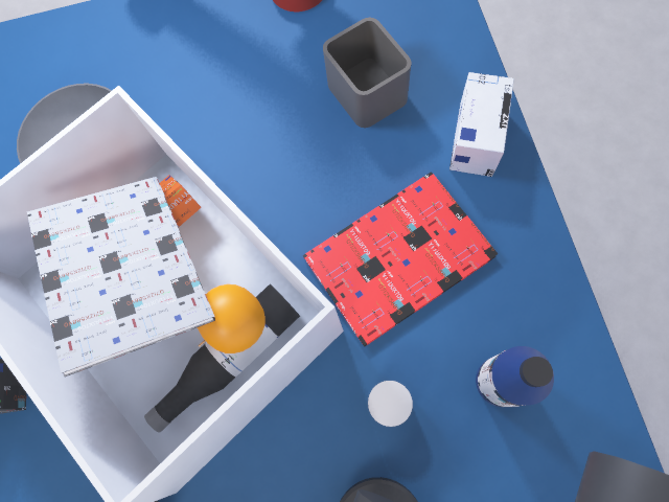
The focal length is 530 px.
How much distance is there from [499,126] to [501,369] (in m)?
0.335

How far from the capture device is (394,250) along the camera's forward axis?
749 mm

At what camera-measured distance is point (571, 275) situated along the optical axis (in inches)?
28.95

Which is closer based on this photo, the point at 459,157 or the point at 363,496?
the point at 363,496

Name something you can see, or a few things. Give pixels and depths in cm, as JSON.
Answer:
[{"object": "bin", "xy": [366, 69], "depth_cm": 85.4}, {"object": "cylinder", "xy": [390, 403], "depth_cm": 65.6}, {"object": "bottle", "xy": [515, 378], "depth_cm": 56.3}, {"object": "box", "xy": [482, 124], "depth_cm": 72.9}]

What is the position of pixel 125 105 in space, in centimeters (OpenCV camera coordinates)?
(-27.4, -19.2, 70.1)

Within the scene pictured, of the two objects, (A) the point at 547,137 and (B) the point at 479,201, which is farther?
(A) the point at 547,137

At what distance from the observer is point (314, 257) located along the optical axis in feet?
2.476

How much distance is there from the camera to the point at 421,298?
0.726 meters

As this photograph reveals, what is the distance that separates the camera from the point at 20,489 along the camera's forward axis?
0.704m

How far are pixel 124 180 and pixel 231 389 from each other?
0.355 m

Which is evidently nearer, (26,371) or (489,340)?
(26,371)

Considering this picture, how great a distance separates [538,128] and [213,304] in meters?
1.407

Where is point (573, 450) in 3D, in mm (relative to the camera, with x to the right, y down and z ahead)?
(300, 250, 670)

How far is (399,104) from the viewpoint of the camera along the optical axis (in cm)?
81.9

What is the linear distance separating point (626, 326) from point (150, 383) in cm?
131.0

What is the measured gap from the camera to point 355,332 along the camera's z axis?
719mm

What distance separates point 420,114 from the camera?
82.6 cm
